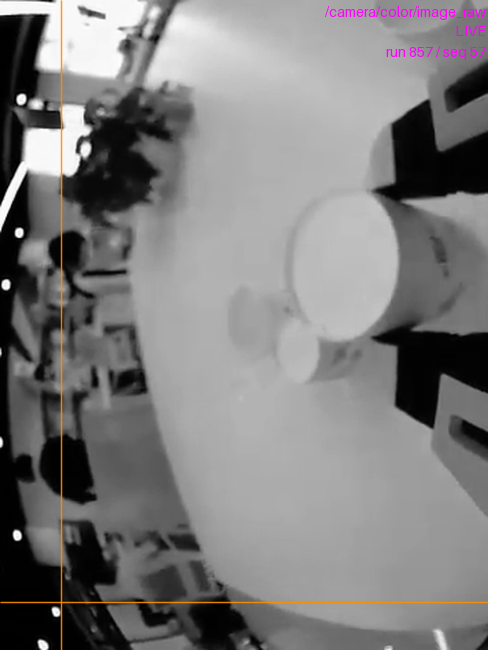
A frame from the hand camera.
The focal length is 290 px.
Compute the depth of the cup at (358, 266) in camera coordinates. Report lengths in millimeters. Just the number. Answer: 85
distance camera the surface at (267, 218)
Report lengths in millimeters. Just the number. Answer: 365
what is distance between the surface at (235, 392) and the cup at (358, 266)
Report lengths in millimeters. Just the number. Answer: 403
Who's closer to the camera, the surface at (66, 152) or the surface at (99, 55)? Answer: surface at (99, 55)
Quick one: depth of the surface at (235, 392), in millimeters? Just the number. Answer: 464
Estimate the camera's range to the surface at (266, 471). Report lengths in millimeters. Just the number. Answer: 403
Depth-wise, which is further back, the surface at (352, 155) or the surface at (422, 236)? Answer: surface at (352, 155)
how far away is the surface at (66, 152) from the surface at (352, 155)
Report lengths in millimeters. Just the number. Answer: 5727
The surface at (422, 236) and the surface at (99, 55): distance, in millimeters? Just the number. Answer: 5474
